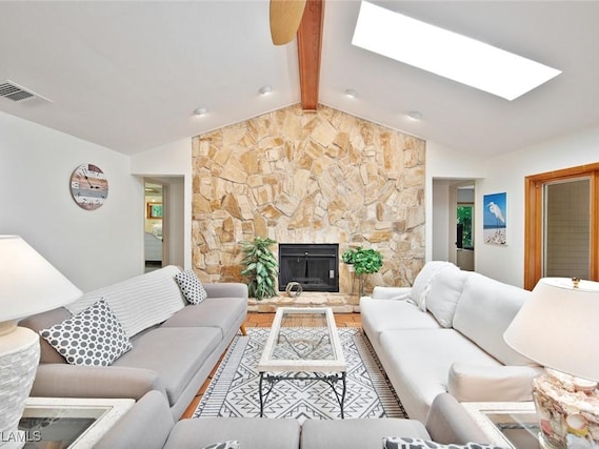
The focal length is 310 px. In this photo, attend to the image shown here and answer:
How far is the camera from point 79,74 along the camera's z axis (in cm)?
262

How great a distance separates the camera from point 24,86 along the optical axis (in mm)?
2527

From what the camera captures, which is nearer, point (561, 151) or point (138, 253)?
point (561, 151)

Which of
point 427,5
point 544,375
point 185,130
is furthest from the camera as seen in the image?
point 185,130

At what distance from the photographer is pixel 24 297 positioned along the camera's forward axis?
1056 millimetres

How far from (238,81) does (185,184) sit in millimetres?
1950

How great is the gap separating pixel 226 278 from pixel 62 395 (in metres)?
3.41

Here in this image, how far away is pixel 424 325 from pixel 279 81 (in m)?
3.28

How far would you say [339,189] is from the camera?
492cm

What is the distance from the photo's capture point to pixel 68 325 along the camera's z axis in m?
1.79

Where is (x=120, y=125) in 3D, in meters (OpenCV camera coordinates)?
(-2.14, -1.19, 3.74)

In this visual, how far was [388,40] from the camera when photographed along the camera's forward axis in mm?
2943

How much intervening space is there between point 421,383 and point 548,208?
3318mm

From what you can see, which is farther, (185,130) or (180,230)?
(180,230)

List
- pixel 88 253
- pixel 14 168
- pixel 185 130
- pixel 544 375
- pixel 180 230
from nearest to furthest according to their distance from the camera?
1. pixel 544 375
2. pixel 14 168
3. pixel 88 253
4. pixel 185 130
5. pixel 180 230

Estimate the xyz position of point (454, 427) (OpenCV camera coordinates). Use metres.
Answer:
(0.59, 0.77, 1.16)

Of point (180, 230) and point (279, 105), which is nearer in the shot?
point (279, 105)

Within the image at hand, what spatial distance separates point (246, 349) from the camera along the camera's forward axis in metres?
3.13

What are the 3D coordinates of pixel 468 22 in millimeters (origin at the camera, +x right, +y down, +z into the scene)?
(1272, -1517, 2288)

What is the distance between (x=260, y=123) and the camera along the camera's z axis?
16.1ft

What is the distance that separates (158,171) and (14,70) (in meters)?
2.49

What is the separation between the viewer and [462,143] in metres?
4.45

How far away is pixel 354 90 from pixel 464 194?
177 inches
